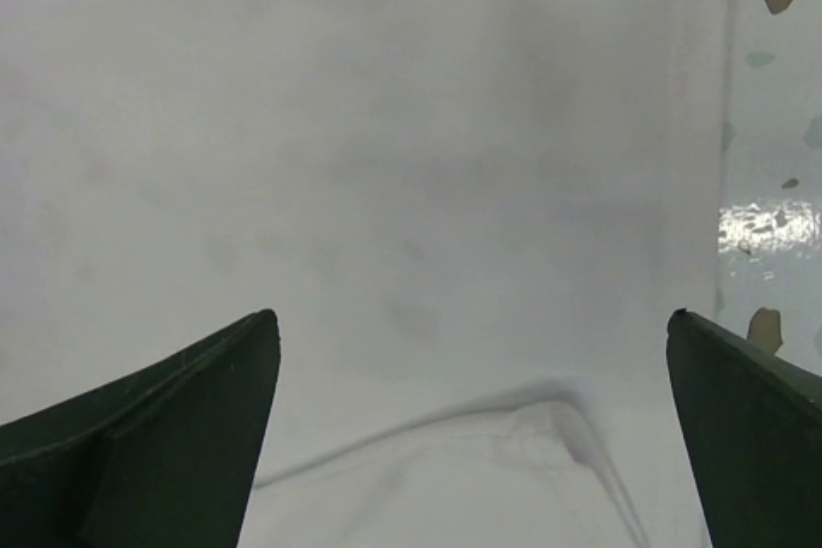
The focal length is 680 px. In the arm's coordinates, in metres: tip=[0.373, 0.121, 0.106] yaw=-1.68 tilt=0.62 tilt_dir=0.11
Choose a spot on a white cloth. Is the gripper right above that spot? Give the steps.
White cloth: at (435, 148)
Spot straight below the gripper: (516, 228)
Offset right in the picture ~ -0.028 m
Offset up in the picture ~ 0.028 m
Picture right, in the arm's axes = (cos(yaw), sin(yaw)) = (cos(-1.68), sin(-1.68)) = (-0.109, -0.994)
Picture up, in the arm's axes = (-sin(yaw), cos(yaw)) = (0.994, -0.109)
Move = offset right * picture right + offset up * picture up = -0.028 * (-0.109, -0.994) + 0.028 * (0.994, -0.109) = (0.031, 0.025) m
New position = tip + move = (0.373, 0.121) + (0.031, 0.025) = (0.404, 0.146) m
Distance to move = sqrt(0.031**2 + 0.025**2) = 0.040 m
Lined up (within 0.02 m)? 0.040 >= 0.02, so no
